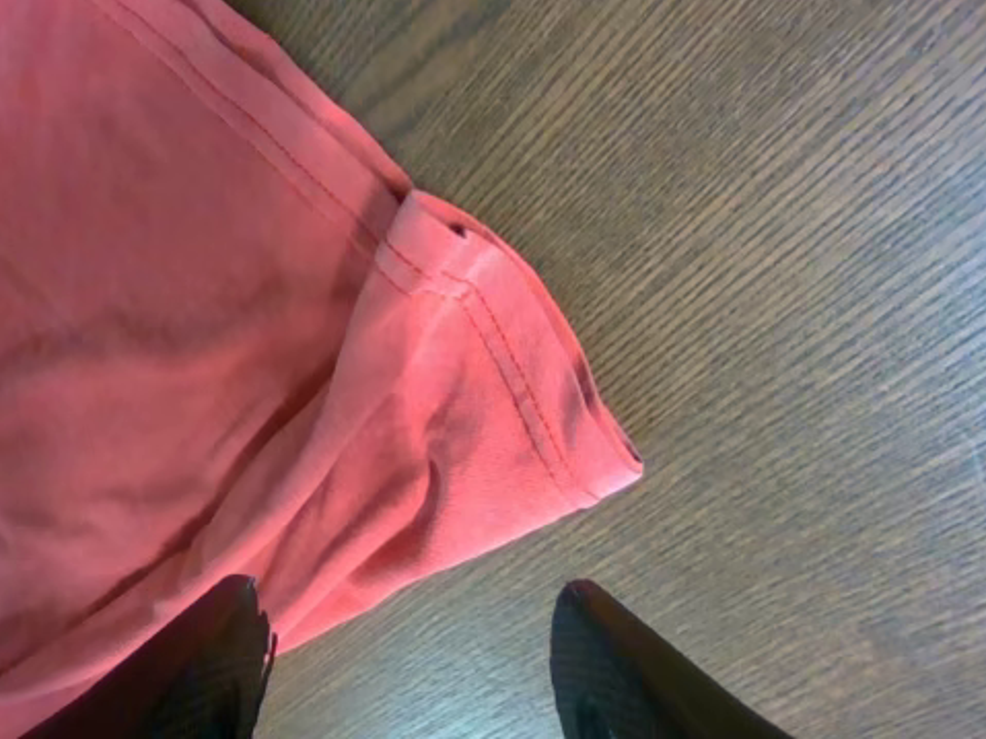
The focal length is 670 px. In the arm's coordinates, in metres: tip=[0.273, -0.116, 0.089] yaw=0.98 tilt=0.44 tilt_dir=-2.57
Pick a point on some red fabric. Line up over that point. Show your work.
Red fabric: at (157, 361)
Spot straight below the gripper: (548, 413)
Offset right in the image: about -0.141 m
Offset up in the image: about 0.000 m
Image right, in the arm's axes = (cos(yaw), sin(yaw)) = (cos(0.98), sin(0.98)) = (0.557, 0.830)
Image up, in the arm's axes = (-sin(yaw), cos(yaw)) = (-0.830, 0.557)
Move = offset right * image right + offset up * image up = -0.141 * (0.557, 0.830) + 0.000 * (-0.830, 0.557) = (-0.079, -0.117) m
New position = tip + move = (0.273, -0.116) + (-0.079, -0.117) = (0.194, -0.233) m
Distance to move = sqrt((-0.079)^2 + (-0.117)^2) = 0.141 m
Already lined up (within 0.02 m)? 0.141 >= 0.02, so no
